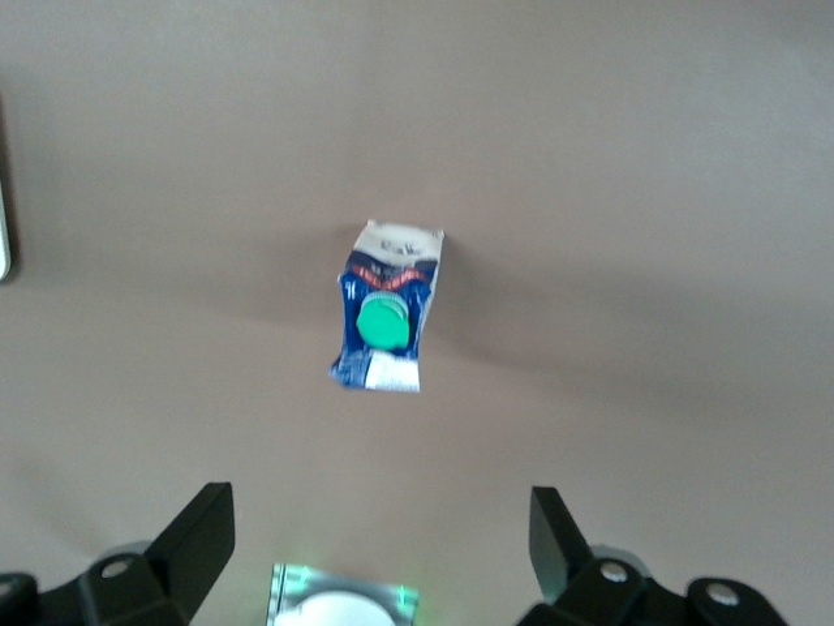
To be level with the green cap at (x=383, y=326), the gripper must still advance 0.162 m.
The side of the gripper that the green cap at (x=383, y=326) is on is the left.
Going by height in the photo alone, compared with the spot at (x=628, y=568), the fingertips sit higher.
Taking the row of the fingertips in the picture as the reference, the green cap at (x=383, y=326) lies above it.
